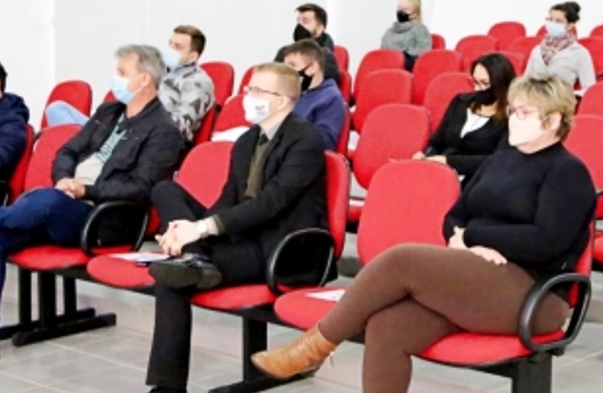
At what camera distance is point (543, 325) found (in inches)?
119

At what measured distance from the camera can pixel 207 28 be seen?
877 cm

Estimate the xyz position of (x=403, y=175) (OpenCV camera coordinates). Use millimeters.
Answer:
(339, -68, 3628)

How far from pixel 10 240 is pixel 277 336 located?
1092 mm

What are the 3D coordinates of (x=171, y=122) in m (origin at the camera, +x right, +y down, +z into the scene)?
(-0.52, -0.30, 4.46)

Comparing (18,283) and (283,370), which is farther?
(18,283)

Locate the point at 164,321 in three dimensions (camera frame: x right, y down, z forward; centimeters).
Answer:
(-44, 40, 364)

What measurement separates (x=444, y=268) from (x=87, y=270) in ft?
5.36

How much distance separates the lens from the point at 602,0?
1052 cm

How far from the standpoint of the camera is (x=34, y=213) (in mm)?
4285

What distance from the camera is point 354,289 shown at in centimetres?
305

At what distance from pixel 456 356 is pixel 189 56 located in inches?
129

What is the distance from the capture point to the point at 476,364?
2.96m

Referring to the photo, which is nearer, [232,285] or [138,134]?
[232,285]

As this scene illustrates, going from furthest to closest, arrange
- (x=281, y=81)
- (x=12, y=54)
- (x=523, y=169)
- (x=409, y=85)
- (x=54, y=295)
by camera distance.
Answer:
(x=12, y=54), (x=409, y=85), (x=54, y=295), (x=281, y=81), (x=523, y=169)

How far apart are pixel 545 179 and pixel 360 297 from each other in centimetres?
62

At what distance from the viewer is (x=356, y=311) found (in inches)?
120

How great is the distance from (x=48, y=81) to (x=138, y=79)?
349 cm

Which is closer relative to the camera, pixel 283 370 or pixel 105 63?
pixel 283 370

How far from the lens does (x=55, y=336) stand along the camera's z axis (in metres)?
4.65

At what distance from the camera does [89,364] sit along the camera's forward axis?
4285 millimetres

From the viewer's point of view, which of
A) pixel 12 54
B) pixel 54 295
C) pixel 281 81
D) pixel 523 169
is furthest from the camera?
pixel 12 54

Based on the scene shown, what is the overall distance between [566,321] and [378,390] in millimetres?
654
